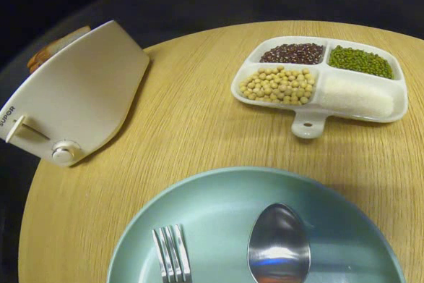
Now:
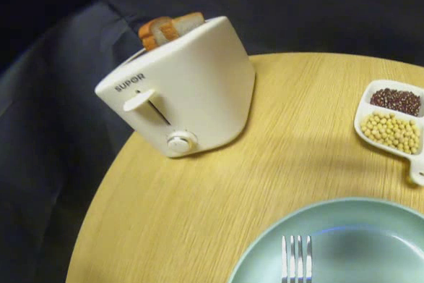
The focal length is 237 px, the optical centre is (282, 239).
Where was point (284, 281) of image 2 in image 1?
[166, 279]
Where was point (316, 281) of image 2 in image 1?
[197, 275]
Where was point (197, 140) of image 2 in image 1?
[79, 146]
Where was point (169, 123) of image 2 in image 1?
[49, 138]
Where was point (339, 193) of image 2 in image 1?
[216, 167]
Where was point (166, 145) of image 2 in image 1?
[53, 159]
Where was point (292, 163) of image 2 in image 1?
[169, 144]
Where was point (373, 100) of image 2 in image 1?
[263, 58]
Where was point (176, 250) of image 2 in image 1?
[81, 259]
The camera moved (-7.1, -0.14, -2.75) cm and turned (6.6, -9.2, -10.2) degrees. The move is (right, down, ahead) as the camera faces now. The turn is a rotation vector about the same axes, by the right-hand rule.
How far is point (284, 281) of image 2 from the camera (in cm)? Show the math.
In image 1: (166, 279)
Lens distortion: too large to triangulate
Estimated depth ≈ 19.8 cm
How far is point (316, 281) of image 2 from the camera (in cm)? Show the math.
In image 1: (197, 275)
Lens distortion: too large to triangulate
Estimated depth ≈ 19.7 cm
